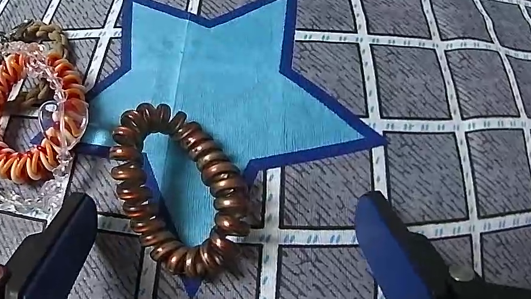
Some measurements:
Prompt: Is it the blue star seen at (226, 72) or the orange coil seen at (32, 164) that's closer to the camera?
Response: It looks like the orange coil is nearer.

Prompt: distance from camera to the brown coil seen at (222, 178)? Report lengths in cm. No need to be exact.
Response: It's about 11 centimetres away.

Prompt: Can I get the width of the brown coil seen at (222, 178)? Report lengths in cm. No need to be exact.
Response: Close to 4 centimetres.

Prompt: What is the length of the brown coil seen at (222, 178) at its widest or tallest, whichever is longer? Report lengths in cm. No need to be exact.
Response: Around 6 centimetres long.

